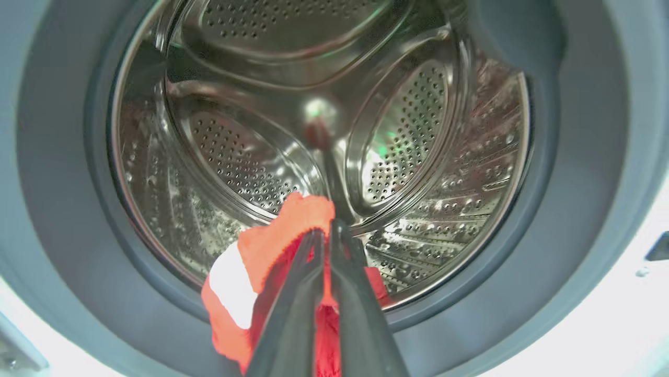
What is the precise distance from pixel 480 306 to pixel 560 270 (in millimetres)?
70

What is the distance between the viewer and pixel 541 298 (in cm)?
15.7

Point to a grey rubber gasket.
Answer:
(63, 183)

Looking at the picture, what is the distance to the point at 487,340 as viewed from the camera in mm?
179

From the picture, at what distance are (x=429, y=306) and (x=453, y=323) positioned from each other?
0.098ft

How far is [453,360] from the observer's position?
18.9 cm

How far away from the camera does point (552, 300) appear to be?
0.150 meters

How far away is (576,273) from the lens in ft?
0.455

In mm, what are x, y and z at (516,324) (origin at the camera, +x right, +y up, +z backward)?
(122, -94, -166)

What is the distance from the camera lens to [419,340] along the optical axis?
220 mm

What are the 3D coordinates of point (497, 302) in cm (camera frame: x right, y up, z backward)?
(12.2, -8.8, -18.7)

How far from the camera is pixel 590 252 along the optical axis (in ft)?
0.432

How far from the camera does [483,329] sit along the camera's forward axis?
0.609 feet
